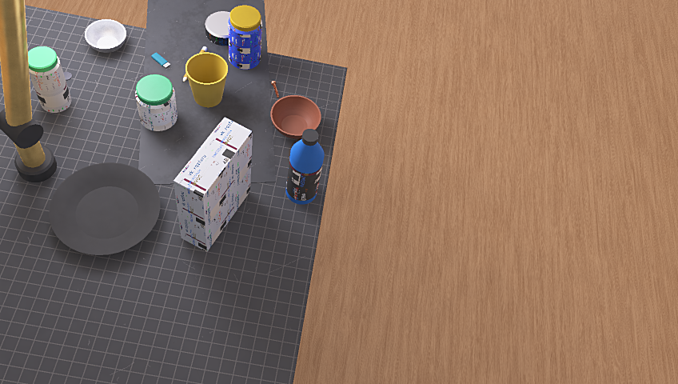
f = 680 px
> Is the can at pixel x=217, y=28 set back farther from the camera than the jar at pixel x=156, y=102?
Yes
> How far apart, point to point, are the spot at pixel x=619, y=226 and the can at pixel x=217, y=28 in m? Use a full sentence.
The spot at pixel x=619, y=226 and the can at pixel x=217, y=28 sit about 1.70 m from each other.
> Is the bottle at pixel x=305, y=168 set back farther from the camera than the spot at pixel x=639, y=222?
No
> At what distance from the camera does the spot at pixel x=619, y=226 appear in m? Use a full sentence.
In camera coordinates, the spot at pixel x=619, y=226 has a depth of 2.54 m.
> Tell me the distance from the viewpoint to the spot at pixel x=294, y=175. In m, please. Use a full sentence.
From the viewpoint of this photo, the spot at pixel x=294, y=175 is 1.34 m away.
